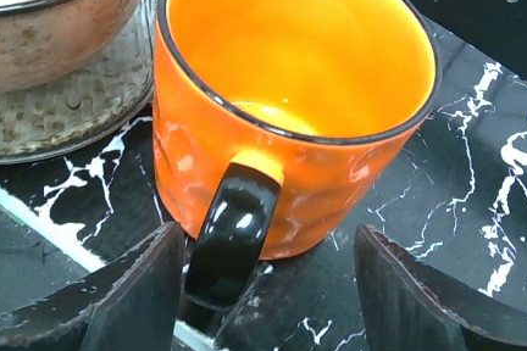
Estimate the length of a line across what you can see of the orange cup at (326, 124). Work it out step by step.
Real size ≈ 8.2 cm
Edges: (154, 124), (420, 124)
Size in pixels = 420 - 154 = 266 px
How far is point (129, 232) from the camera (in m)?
0.183
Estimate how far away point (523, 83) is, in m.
0.302
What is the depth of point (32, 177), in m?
0.186
